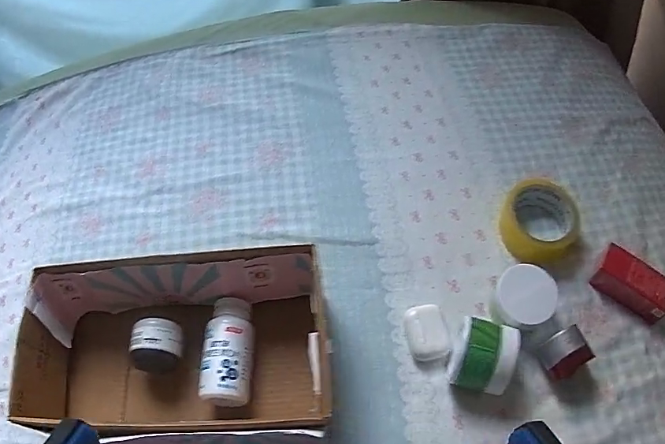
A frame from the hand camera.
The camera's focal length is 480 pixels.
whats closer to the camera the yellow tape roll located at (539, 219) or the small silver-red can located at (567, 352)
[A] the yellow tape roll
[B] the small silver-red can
[B] the small silver-red can
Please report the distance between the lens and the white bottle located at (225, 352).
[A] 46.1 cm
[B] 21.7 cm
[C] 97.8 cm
[A] 46.1 cm
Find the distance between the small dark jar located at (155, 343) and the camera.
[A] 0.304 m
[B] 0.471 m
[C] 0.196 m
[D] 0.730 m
[B] 0.471 m
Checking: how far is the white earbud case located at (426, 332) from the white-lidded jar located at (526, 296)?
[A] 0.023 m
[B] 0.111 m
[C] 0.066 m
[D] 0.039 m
[B] 0.111 m
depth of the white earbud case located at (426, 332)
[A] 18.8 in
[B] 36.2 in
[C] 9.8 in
[A] 18.8 in
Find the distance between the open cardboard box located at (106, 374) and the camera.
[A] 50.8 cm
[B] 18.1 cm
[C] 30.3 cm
[A] 50.8 cm
